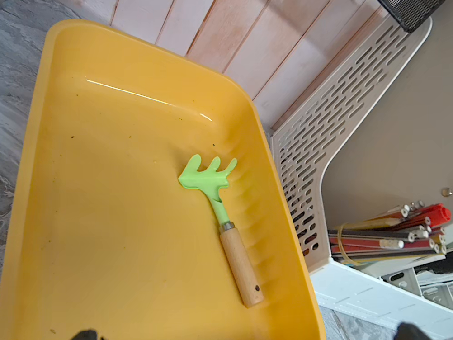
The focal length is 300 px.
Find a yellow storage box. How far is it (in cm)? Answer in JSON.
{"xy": [110, 194], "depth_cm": 30.4}
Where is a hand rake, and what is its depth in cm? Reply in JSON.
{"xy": [221, 217], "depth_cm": 35.6}
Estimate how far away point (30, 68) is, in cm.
33.0
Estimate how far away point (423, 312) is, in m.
0.390
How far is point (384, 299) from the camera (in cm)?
36.6
